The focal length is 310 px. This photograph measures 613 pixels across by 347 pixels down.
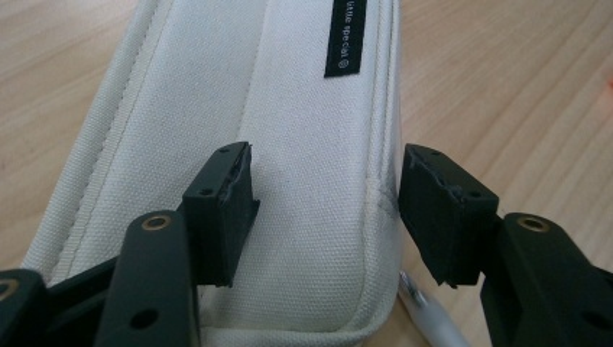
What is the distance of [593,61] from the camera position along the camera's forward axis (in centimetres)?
17.1

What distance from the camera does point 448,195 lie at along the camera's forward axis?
0.075 meters

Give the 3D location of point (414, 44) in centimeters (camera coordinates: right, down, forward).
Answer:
(5.7, -6.9, 16.7)

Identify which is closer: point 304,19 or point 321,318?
point 321,318

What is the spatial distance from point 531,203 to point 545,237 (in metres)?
0.084

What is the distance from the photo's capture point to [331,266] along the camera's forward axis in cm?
9.1

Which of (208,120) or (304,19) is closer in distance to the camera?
(208,120)

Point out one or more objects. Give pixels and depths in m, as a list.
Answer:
- pen [434,321]: 0.107 m

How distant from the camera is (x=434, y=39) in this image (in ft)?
0.554

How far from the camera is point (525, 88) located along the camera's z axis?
160mm

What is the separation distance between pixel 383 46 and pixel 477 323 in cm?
11.1

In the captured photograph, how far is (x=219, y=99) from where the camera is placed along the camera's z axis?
0.445ft

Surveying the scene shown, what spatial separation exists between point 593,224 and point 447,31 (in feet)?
0.384

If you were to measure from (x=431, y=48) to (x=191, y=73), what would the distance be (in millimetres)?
123

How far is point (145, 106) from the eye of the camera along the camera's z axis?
12.0 cm

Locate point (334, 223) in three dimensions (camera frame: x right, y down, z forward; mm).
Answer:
(8, 15, 95)

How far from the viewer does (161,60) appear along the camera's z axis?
0.432 ft

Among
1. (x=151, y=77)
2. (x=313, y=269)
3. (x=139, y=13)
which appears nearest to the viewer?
(x=313, y=269)
